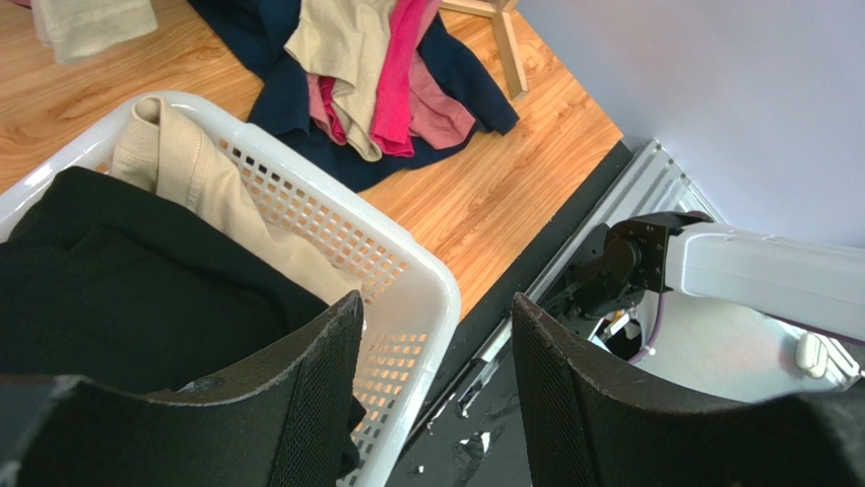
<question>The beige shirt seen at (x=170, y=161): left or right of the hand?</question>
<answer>Left.</answer>
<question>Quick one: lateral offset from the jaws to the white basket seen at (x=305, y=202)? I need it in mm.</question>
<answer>Left 100 mm.</answer>
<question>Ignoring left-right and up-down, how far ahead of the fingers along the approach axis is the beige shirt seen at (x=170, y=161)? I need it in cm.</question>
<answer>13.8 cm.</answer>
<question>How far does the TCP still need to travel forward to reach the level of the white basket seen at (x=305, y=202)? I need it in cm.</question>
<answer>15.2 cm.</answer>
